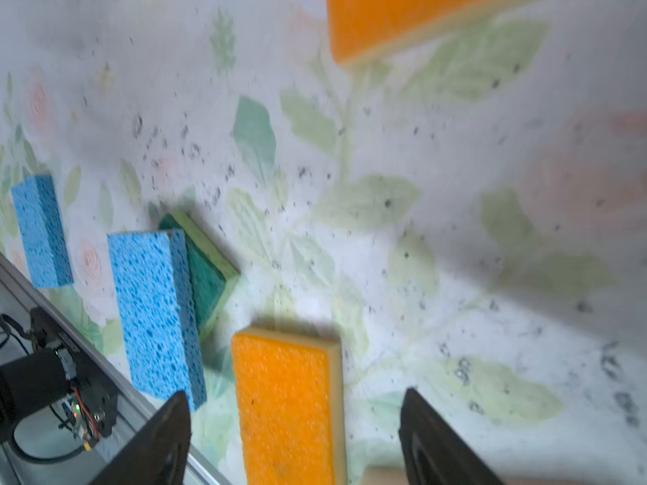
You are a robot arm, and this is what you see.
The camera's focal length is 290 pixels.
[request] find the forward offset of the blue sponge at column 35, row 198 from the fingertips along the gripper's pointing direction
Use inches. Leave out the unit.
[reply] 10.1
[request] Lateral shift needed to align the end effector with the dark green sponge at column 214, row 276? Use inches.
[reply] left by 2.0
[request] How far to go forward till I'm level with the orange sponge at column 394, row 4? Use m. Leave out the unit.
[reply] 0.083
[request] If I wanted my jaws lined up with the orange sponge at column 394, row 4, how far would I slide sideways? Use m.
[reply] right by 0.042
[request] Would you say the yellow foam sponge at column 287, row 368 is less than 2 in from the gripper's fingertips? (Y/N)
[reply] N
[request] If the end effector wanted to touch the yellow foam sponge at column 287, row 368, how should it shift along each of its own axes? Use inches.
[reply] left by 0.1, down by 2.1, forward by 2.4
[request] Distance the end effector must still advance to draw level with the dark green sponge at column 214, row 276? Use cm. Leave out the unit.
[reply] 10.2
